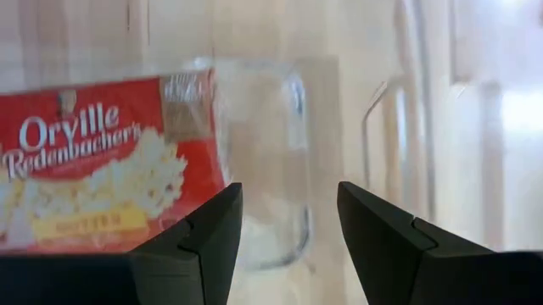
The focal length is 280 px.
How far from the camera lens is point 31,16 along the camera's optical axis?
0.554 feet

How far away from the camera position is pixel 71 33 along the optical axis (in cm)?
17.2

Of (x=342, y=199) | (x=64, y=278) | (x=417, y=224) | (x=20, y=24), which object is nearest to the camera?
(x=64, y=278)

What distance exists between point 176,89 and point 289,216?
11.4cm

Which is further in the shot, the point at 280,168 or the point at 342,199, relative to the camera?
the point at 280,168

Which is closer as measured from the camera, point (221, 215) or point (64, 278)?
point (64, 278)

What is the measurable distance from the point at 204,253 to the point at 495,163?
0.242 m

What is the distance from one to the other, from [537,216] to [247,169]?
23.3 cm

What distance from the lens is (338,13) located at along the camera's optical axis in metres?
0.193

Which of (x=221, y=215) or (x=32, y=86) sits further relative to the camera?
(x=32, y=86)

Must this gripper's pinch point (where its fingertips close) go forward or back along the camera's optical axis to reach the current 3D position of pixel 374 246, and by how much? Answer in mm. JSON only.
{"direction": "back", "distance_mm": 31}

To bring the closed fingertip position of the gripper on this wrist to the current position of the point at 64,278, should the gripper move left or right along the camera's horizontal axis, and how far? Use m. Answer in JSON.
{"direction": "left", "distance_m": 0.037}

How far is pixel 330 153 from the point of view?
19.5 cm

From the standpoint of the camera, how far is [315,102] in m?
0.193

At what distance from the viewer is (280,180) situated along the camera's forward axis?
192mm

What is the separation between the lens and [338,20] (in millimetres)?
193

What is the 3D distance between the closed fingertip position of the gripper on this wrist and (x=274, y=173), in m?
0.082

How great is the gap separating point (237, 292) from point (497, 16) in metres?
0.279

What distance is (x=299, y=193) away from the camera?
193 millimetres

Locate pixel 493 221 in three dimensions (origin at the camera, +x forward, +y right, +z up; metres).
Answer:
(0.213, 0.174, -0.056)

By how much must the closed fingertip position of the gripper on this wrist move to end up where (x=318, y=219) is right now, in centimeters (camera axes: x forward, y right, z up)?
(8.6, 2.4, -3.0)

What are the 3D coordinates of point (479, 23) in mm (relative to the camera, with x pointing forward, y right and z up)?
(206, 158, 96)

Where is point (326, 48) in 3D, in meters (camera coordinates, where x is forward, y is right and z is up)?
(0.193, 0.039, 0.071)

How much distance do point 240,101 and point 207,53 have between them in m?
0.038

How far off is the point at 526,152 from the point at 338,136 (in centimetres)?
15.5

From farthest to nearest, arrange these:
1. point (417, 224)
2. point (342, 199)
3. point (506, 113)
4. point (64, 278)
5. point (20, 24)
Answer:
point (506, 113), point (20, 24), point (342, 199), point (417, 224), point (64, 278)

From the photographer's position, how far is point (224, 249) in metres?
0.078
